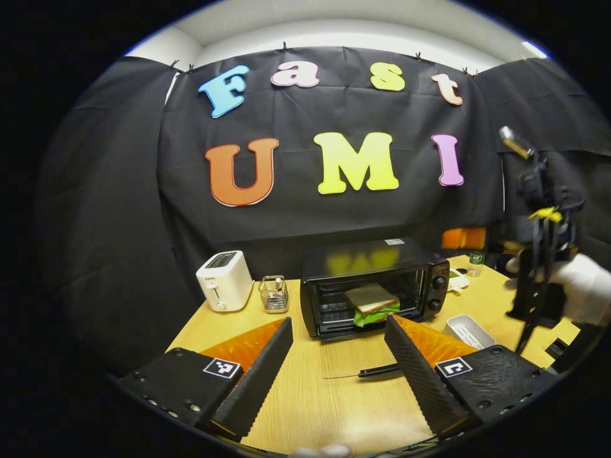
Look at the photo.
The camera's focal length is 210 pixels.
**Question:** How far does the white tray at pixel <468, 330> sit from the electric oven at pixel <375, 286>? Measure in cm.
**Answer:** 26.4

**Question:** What's the camera's distance to the electric oven at pixel <375, 286>? Measure in cm.
**Answer:** 44.6

**Question:** distance camera the toaster at pixel <224, 288>
Measure in cm.
**Answer:** 50.8

**Question:** How far back from the lens is the thin door handle at pixel <379, 370>? Measure in cm.
**Answer:** 25.9

**Question:** Does the spot at <345, 204> fall at a range of less than 30 centimeters from the camera? Answer yes or no.
**Answer:** No

**Question:** What's the camera's distance to the spot at <377, 175>? Measure in cm.
**Answer:** 73.1

**Question:** Say which is more distant from the camera: the spot at <345, 341> or the spot at <457, 114>.
**Answer:** spot at <457, 114>

**Question:** Who's closer to the camera, the spot at <339, 111> or the white tray at pixel <468, 330>?
**Answer:** white tray at pixel <468, 330>

